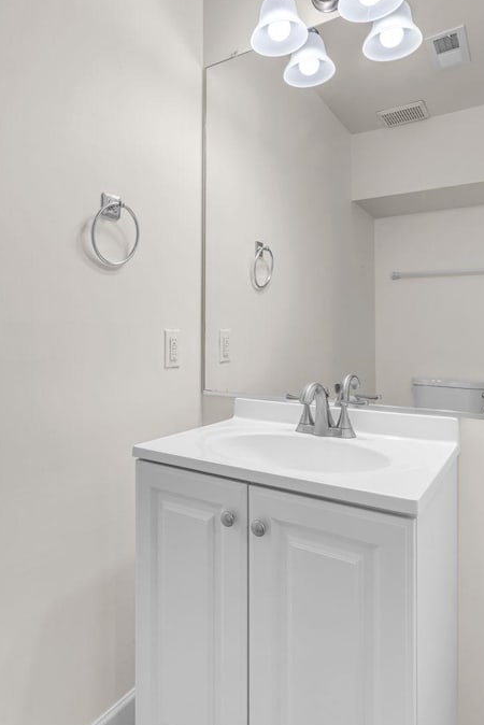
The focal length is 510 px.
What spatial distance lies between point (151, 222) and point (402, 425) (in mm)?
905

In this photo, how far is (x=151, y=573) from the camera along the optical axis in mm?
1158

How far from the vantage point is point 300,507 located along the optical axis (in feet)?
3.13

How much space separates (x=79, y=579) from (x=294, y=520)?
0.66 m

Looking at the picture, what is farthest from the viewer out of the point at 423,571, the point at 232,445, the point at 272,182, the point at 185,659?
the point at 272,182

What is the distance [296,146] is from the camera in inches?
60.6

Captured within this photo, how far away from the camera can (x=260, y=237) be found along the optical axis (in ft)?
5.33

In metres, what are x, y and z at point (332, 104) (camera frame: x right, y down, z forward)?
(0.26, -0.75, 1.45)

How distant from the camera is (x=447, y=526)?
1163 mm

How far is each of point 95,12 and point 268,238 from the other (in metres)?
0.78

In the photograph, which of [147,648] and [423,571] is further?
[147,648]

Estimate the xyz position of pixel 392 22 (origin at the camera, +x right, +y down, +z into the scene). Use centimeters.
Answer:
(39, -88, 130)

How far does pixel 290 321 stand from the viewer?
1570mm

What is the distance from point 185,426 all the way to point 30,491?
60 centimetres

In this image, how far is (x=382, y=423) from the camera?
4.53ft

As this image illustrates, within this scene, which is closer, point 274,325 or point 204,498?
point 204,498

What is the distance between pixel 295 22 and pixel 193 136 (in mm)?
450

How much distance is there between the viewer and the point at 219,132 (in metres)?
1.67

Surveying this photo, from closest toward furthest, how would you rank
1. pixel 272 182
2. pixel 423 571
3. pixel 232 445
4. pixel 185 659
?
1. pixel 423 571
2. pixel 185 659
3. pixel 232 445
4. pixel 272 182

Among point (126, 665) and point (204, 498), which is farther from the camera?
point (126, 665)

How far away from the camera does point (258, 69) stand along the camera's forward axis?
158 cm

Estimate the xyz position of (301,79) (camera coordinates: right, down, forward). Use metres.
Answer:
(0.18, -0.85, 1.49)

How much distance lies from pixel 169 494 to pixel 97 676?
62 cm
